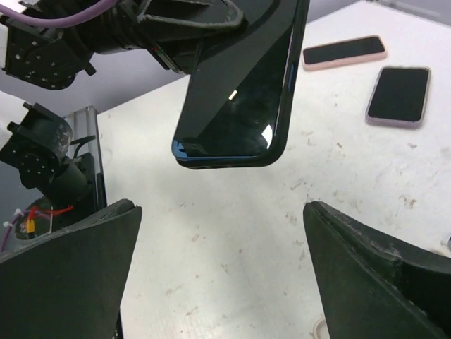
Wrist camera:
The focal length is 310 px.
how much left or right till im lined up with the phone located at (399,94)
right by 26.8cm
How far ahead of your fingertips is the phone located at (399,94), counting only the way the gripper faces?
30.2cm
